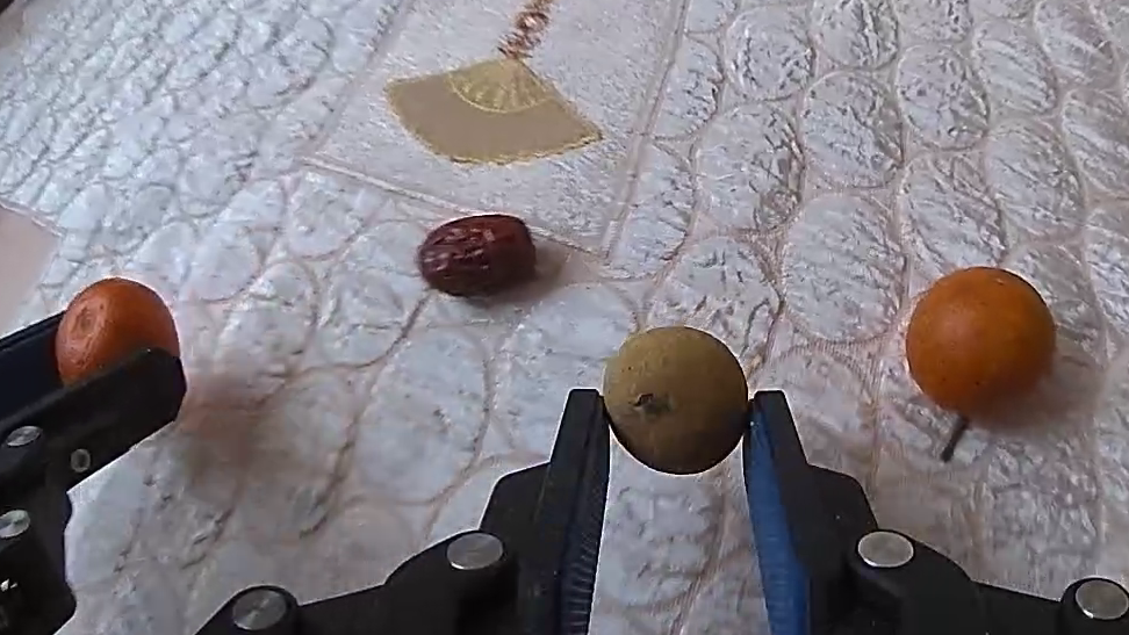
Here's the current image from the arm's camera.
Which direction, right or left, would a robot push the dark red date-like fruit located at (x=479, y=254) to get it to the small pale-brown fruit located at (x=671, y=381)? right
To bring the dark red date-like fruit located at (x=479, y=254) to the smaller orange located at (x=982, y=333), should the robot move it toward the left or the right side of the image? right
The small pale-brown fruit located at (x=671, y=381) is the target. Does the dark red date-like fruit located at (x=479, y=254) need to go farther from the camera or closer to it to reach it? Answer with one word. closer
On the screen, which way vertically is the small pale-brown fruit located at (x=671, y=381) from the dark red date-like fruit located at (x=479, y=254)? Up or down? down
